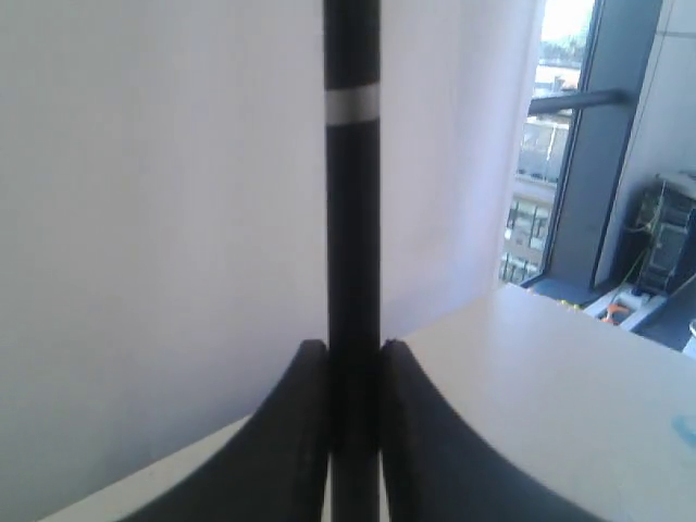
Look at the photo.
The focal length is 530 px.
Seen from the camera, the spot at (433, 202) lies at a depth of 72.0 centimeters.
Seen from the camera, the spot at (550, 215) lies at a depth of 244.7 centimeters.
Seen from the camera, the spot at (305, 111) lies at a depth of 53.0 centimeters.
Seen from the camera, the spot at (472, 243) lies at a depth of 81.1 centimeters.
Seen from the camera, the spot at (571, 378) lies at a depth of 59.1 centimeters.
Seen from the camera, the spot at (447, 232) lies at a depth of 76.2 centimeters.
